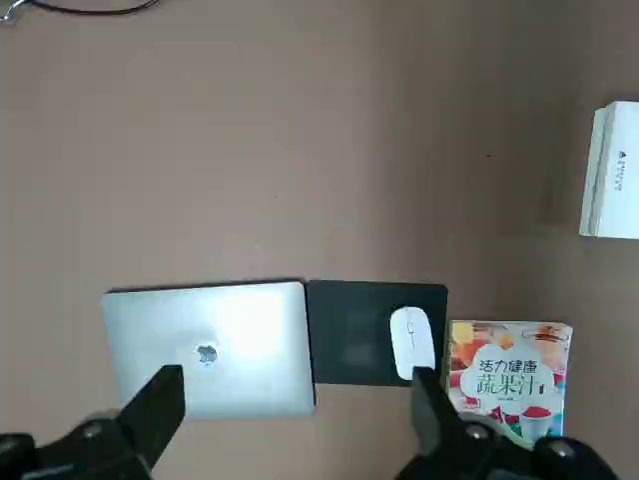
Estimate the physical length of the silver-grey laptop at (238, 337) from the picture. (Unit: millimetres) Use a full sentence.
The longest side of the silver-grey laptop at (238, 337) is approximately 304 millimetres.
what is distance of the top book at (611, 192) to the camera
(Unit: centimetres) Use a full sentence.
Relative to the camera, the top book at (611, 192) sits at a depth of 49.5 centimetres.
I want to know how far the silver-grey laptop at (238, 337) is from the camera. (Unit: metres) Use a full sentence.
In this image, the depth of the silver-grey laptop at (238, 337) is roughly 0.577 metres.
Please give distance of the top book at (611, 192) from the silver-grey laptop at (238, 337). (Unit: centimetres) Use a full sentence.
The actual distance between the top book at (611, 192) and the silver-grey laptop at (238, 337) is close to 54.5 centimetres.
